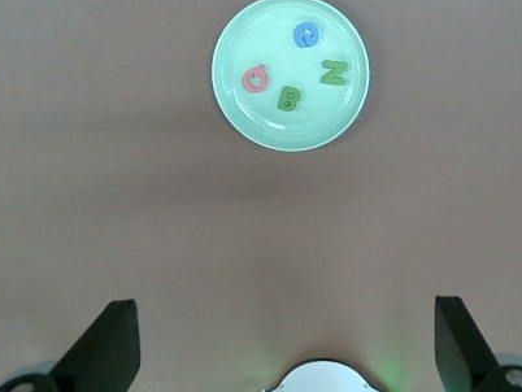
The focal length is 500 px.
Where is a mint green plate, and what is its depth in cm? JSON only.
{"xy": [288, 56], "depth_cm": 64.9}
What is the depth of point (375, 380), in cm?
74.9
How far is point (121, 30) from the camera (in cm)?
65.4
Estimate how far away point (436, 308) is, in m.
0.149
